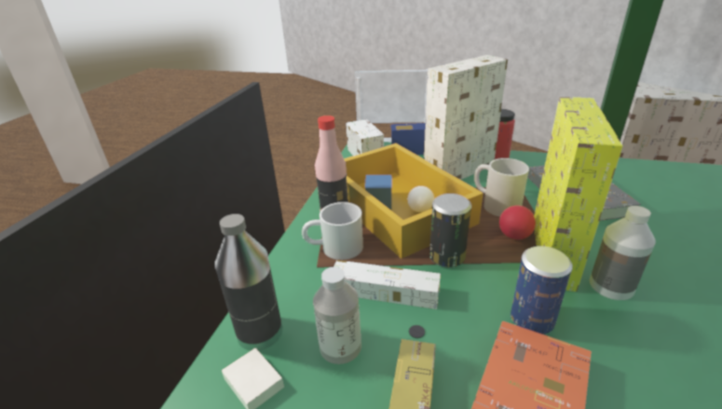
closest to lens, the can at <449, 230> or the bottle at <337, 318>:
The bottle.
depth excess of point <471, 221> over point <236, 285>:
0.295 m.
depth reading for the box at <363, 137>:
1.070 m.
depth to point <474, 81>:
0.904 m.
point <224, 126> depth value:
1.109 m.
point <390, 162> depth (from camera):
1.043 m.
